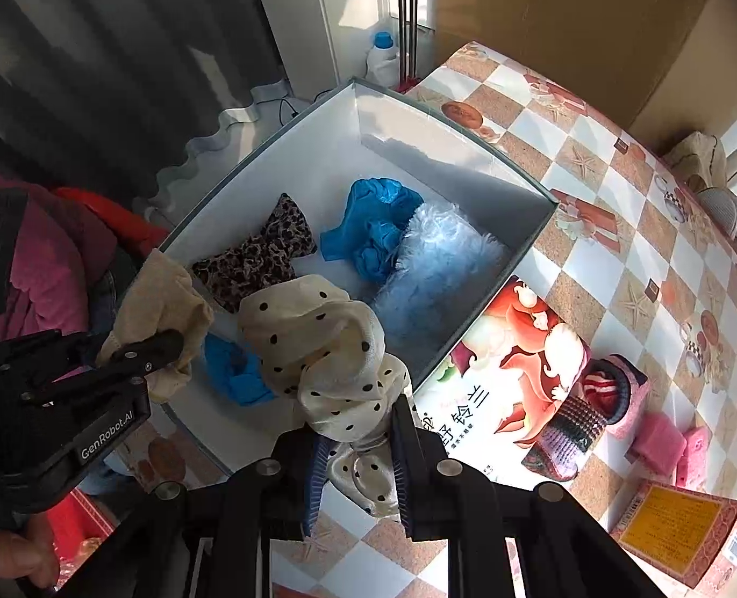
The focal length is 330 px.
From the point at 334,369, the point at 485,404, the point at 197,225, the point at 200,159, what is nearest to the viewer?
the point at 334,369

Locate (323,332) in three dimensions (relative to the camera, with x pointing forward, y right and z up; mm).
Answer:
(102, -14, -10)

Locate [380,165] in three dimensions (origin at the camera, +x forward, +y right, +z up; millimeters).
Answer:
(329, 13, 141)

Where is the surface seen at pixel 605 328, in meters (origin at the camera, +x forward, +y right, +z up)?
(0.272, 0.238, -0.025)

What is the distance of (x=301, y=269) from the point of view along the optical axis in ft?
0.994

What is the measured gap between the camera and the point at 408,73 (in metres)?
0.749

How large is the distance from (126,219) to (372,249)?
58.0 cm

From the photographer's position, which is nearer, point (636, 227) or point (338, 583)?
point (338, 583)

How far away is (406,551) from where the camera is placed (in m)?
0.231

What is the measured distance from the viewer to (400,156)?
31.1 centimetres

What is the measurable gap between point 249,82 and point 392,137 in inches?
39.97

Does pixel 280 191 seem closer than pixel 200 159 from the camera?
Yes

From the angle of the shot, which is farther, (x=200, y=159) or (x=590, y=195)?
(x=200, y=159)

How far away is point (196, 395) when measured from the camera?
232mm

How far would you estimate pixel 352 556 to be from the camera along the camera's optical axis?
0.752 ft

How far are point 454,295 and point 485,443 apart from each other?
10.6 cm

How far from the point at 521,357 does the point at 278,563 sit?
10.82 inches

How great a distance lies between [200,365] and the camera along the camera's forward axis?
0.911 feet

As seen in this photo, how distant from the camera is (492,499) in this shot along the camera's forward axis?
0.205ft

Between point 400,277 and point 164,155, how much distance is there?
108.0 cm

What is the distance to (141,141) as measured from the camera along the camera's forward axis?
2.558ft

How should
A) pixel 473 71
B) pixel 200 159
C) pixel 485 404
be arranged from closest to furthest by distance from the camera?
pixel 485 404 < pixel 473 71 < pixel 200 159

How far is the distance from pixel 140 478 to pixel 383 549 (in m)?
0.257
